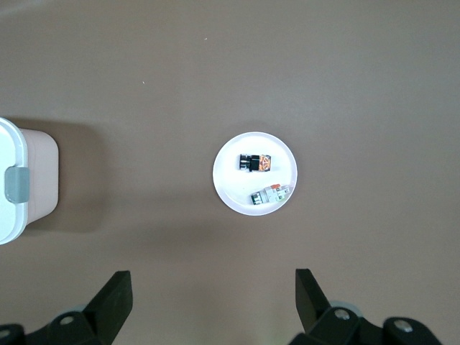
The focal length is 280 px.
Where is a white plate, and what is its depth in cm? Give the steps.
Pixel: (235, 185)
Opposite edges: (213, 173), (297, 173)
Span in pixels = 297 - 213 = 84 px
True span: about 18.6 cm
Distance from the camera = focal length * true span / span in pixels = 280 * 18.6 / 84 = 62.0 cm
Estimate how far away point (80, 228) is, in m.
0.658
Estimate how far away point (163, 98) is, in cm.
62.0
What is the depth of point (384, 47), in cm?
58.9
